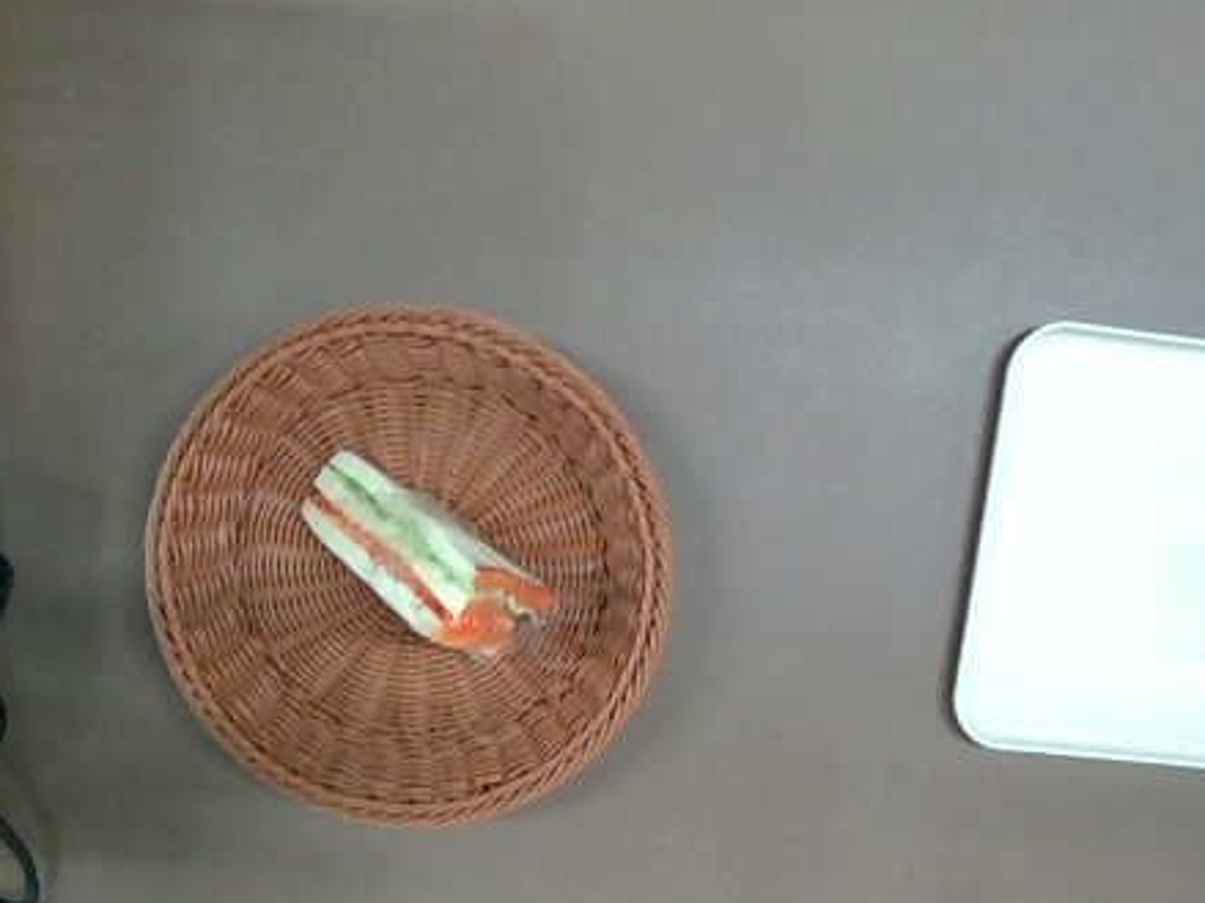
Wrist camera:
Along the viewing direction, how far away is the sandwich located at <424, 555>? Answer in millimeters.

around 544mm

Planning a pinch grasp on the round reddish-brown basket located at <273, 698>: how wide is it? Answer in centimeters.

around 29.2cm

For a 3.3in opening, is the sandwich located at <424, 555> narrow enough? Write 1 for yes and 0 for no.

1

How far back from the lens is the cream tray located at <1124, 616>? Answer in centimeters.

around 67.2cm

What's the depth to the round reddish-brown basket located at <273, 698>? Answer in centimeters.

around 63.3cm

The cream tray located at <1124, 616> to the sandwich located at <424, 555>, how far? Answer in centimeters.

around 43.8cm

